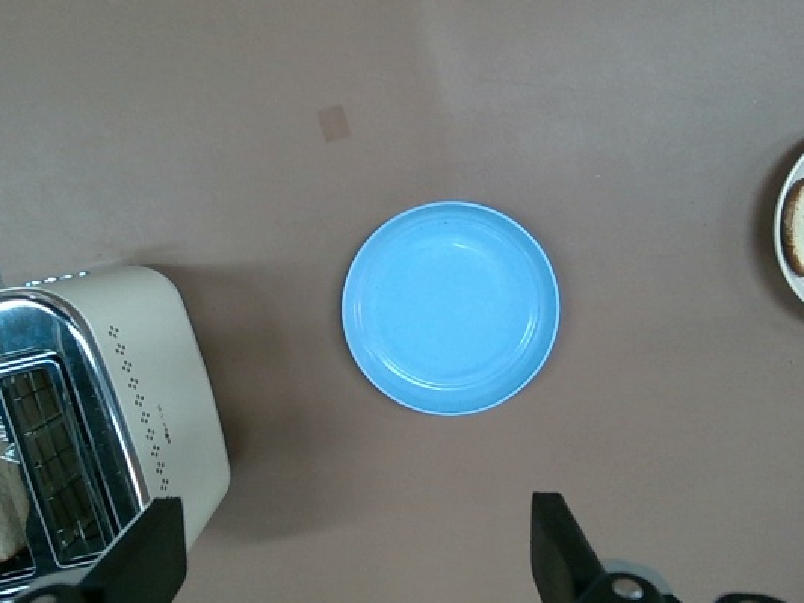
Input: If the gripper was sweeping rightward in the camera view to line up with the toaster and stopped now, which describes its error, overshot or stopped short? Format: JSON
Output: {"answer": "overshot"}
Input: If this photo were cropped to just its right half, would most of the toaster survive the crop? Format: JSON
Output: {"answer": "no"}
